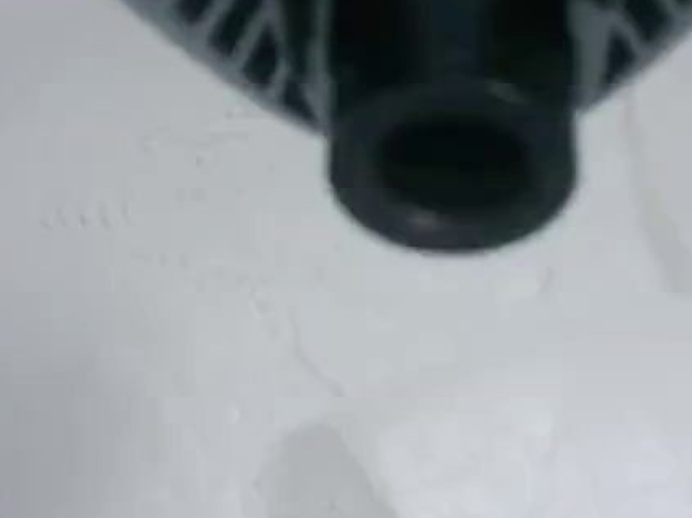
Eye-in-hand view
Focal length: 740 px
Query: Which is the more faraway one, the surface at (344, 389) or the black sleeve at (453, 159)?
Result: surface at (344, 389)
